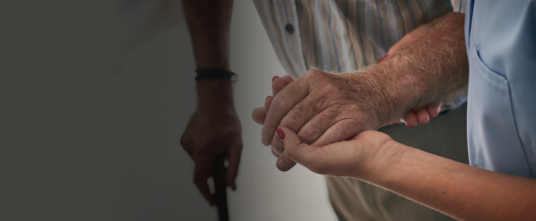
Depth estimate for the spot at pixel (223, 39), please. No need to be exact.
The camera is 26 inches from the spot at pixel (223, 39).
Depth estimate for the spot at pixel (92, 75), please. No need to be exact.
The camera is 18 inches from the spot at pixel (92, 75).
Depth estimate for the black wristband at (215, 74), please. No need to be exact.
The camera is 25 inches from the black wristband at (215, 74).
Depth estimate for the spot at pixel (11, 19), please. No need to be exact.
The camera is 16 inches from the spot at pixel (11, 19).
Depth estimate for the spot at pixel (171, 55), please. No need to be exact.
The camera is 22 inches from the spot at pixel (171, 55).
